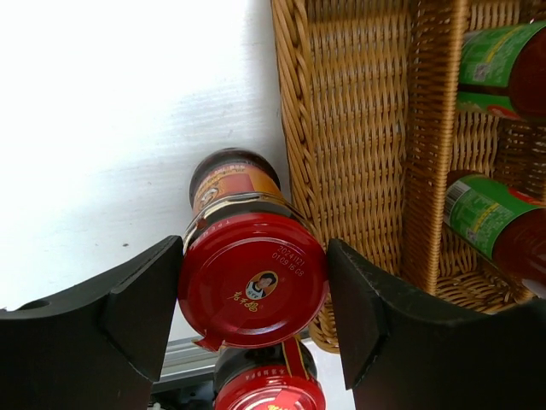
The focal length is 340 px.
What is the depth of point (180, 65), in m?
0.232
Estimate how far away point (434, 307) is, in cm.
7.2
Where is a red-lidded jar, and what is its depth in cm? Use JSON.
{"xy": [252, 285], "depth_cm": 13.7}
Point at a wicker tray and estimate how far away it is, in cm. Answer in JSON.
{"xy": [376, 132], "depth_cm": 26.8}
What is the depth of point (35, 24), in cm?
21.1
